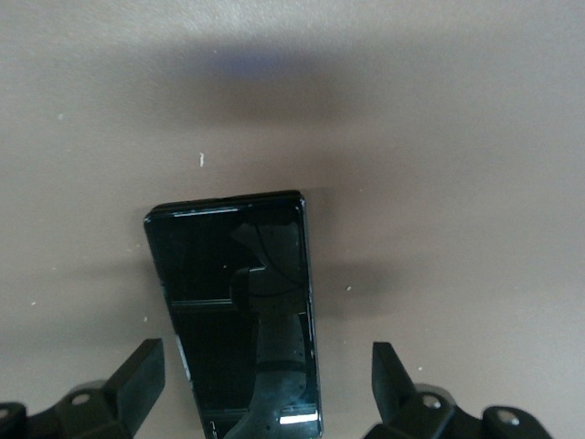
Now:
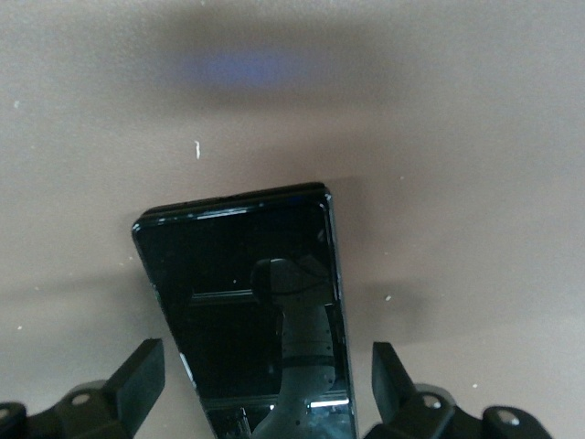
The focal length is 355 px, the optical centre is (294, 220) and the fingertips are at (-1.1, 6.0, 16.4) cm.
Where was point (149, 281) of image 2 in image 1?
[154, 266]
